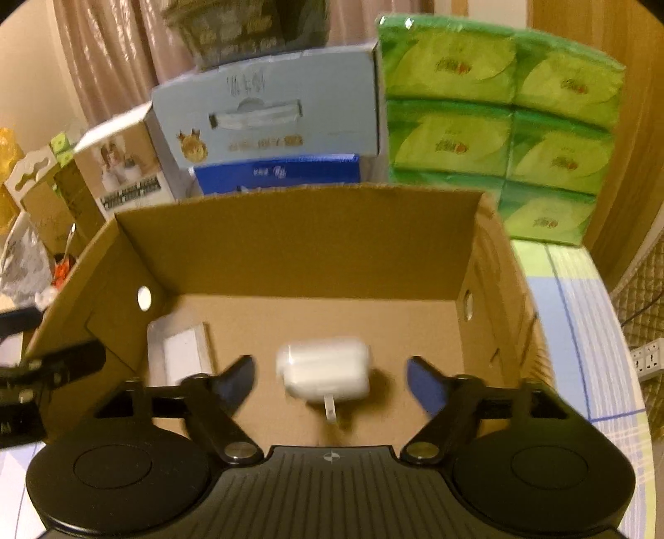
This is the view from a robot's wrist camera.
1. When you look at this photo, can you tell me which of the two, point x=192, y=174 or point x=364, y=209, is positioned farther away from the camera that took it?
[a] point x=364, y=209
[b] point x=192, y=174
b
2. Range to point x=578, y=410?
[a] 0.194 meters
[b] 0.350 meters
a
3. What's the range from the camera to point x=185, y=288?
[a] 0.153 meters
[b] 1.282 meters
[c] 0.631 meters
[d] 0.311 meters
d
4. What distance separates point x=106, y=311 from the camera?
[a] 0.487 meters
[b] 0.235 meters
b
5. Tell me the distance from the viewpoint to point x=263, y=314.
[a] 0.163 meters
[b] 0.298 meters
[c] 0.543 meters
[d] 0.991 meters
b
